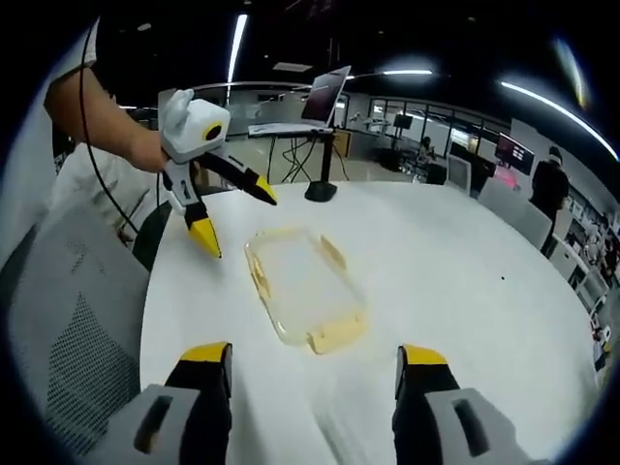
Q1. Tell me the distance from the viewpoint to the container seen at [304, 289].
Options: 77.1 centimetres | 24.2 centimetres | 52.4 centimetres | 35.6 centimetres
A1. 24.2 centimetres

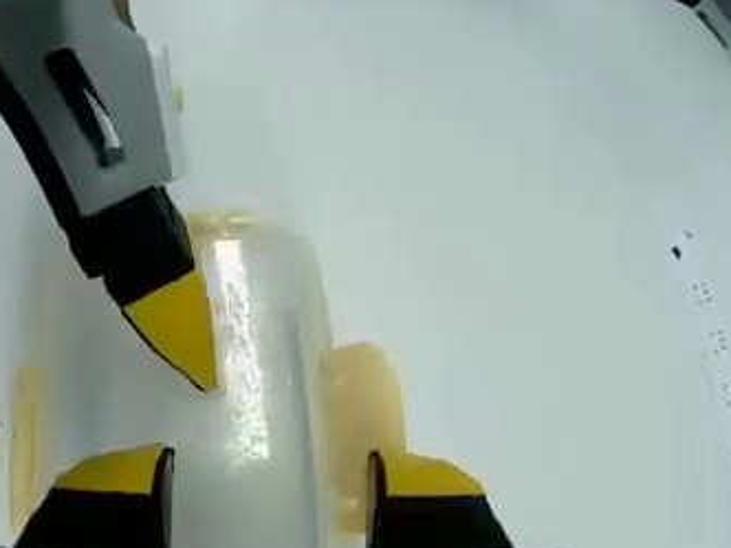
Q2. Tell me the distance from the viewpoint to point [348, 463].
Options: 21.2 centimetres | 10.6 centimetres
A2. 21.2 centimetres

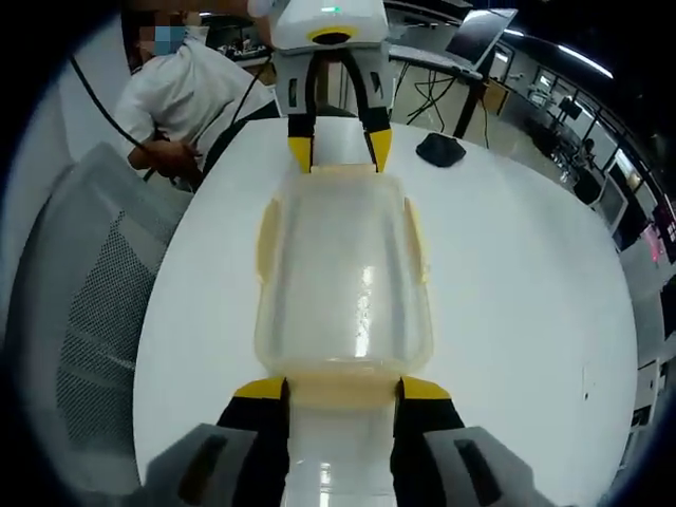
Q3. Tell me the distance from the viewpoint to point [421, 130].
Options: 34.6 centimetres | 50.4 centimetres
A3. 34.6 centimetres

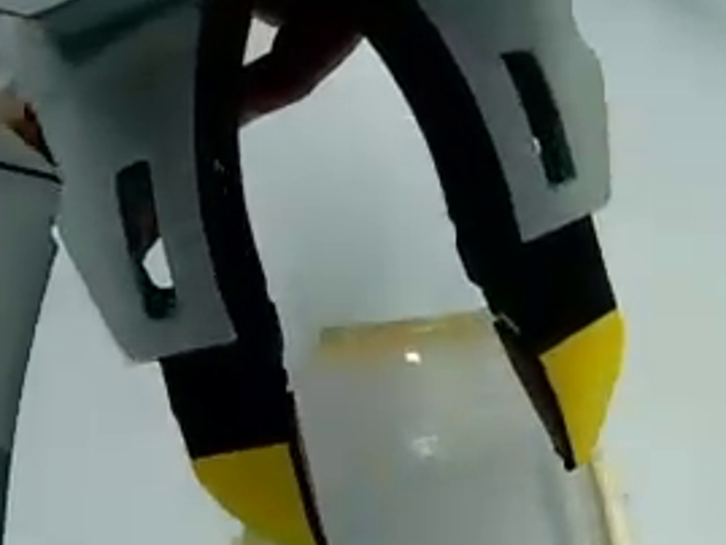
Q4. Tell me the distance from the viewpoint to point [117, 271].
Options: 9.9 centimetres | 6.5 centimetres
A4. 9.9 centimetres

